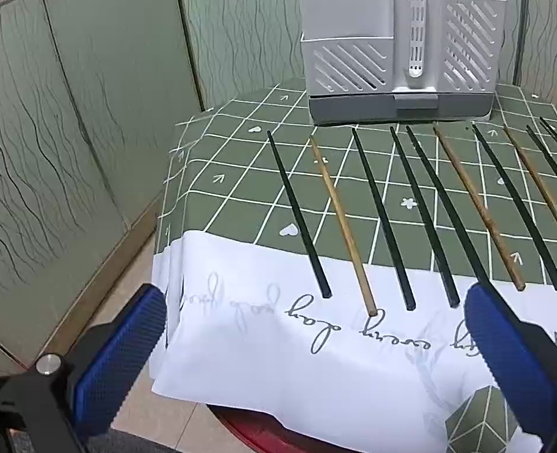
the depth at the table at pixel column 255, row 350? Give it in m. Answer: 0.238 m.
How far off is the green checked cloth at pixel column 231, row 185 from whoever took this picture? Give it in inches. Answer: 14.3 in.
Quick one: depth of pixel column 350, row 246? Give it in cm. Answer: 28.5 cm.
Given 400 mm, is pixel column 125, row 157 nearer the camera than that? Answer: No.
